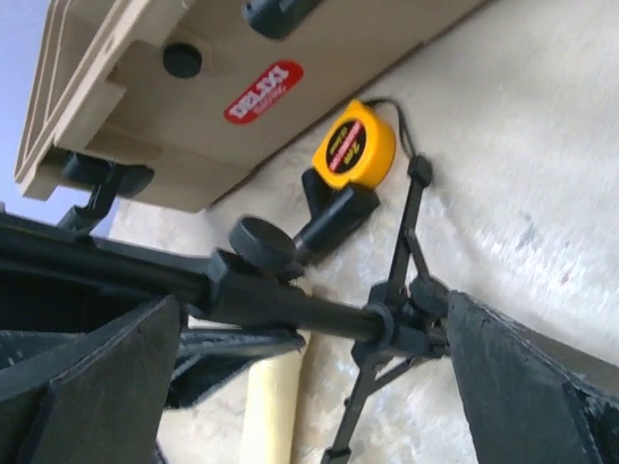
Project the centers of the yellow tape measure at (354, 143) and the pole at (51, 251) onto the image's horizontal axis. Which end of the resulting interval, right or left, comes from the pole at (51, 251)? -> left
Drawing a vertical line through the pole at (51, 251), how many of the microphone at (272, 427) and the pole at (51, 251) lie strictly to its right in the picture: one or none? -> one
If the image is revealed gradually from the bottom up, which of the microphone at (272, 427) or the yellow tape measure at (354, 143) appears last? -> the yellow tape measure
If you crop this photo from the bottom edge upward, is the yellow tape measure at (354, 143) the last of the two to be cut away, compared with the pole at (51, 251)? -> yes
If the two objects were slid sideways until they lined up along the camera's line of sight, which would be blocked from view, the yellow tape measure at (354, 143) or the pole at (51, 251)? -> the yellow tape measure
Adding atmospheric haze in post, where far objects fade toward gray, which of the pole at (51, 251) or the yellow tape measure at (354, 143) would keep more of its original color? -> the pole
